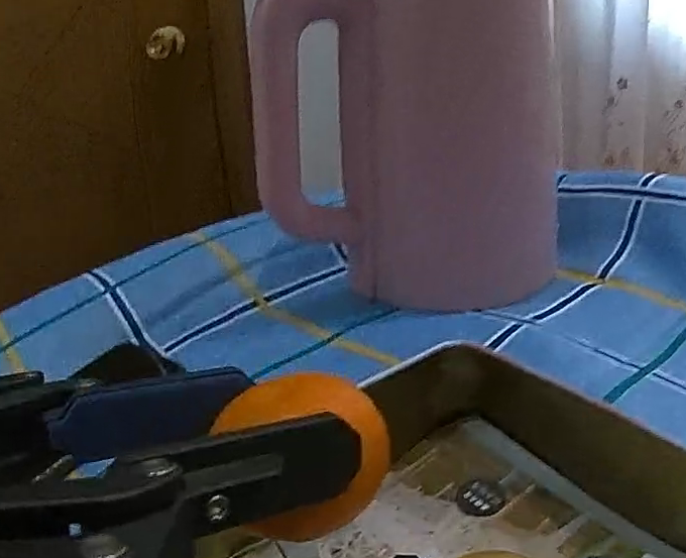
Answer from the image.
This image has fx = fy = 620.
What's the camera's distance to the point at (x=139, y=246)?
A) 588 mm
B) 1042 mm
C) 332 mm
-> B
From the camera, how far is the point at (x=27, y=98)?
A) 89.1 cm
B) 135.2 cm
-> A
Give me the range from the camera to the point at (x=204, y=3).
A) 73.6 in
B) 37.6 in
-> B
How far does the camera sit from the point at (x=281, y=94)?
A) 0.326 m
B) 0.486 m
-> A
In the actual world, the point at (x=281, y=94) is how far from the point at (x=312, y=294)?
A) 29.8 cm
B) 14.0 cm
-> B
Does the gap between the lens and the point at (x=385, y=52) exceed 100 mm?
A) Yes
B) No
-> A
